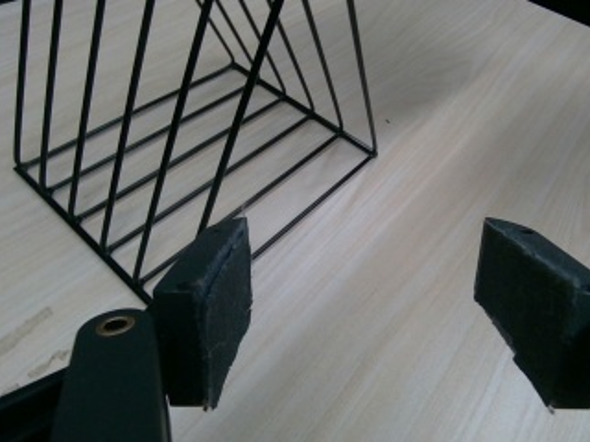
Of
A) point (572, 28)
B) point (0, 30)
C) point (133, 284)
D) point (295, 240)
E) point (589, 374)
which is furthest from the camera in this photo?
point (572, 28)

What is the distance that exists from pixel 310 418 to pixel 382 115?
0.821 ft

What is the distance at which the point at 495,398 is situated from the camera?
0.208m

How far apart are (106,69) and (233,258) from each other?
0.337 m

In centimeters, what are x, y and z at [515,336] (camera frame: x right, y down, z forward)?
(4.7, 2.5, 8.1)

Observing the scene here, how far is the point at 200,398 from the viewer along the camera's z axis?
7.3 cm

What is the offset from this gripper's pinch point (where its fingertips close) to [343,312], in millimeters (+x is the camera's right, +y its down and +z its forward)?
(9, 46, 121)

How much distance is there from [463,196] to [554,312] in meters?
0.242

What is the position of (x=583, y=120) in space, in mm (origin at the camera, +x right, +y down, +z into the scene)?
(281, -98, 363)

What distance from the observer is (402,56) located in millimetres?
405

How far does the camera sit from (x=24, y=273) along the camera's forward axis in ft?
0.776

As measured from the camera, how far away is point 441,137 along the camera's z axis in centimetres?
33.3

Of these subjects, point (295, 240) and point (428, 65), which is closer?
point (295, 240)

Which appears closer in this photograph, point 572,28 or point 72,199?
point 72,199

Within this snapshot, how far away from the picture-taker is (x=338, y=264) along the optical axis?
25.2 cm

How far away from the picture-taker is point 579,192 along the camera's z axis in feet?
0.998

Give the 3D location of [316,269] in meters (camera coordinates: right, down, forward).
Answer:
(0.014, 0.030, 0.249)

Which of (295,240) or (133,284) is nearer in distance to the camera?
(133,284)

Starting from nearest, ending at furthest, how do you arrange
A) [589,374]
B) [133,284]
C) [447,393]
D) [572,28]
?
[589,374] → [447,393] → [133,284] → [572,28]

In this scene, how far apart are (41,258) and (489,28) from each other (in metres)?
0.503

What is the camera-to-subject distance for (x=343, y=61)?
0.391 m

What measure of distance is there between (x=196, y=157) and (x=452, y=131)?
215 mm

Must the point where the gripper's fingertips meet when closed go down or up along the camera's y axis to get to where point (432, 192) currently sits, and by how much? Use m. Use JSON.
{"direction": "up", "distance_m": 0.029}

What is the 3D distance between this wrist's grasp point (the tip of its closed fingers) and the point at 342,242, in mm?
151

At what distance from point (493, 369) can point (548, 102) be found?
295 millimetres

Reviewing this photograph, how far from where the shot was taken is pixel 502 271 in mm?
86

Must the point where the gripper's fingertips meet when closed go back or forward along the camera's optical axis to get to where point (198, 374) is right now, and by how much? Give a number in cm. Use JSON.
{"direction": "back", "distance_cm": 4.0}
